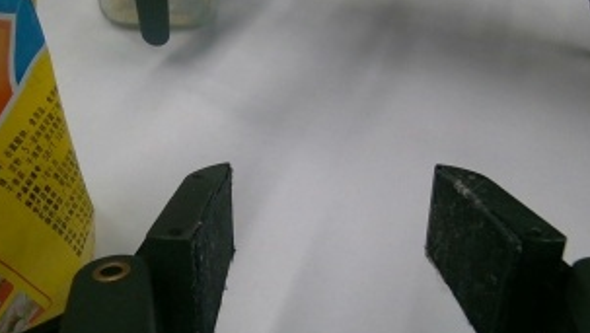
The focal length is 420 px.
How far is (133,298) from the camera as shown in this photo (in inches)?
2.49

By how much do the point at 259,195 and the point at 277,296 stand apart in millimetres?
53

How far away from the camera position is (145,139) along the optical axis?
224mm

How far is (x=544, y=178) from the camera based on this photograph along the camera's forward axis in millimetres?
254

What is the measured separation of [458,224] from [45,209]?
103mm

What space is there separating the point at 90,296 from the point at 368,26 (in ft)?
0.947

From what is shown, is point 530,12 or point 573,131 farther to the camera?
point 530,12

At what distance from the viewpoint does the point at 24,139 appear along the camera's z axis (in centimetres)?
10.6

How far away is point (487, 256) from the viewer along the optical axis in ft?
0.264

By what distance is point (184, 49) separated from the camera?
26.8 centimetres

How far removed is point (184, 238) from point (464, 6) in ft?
1.124

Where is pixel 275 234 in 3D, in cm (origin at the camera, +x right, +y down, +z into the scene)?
(-0.9, 3.3, 20.3)

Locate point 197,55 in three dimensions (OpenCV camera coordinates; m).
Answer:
(-0.061, -0.069, 0.267)

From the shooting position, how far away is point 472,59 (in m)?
0.308

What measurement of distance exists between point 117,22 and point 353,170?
0.177 meters

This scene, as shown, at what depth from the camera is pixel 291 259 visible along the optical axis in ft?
0.647

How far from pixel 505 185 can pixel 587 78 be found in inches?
5.48

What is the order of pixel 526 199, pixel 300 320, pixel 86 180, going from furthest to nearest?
pixel 526 199 → pixel 86 180 → pixel 300 320

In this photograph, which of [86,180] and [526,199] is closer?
[86,180]

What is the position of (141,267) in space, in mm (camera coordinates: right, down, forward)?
(-26, 17, 71)

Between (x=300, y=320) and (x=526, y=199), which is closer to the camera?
(x=300, y=320)

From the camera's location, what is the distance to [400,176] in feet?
0.780

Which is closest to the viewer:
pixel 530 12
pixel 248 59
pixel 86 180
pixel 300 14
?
pixel 86 180
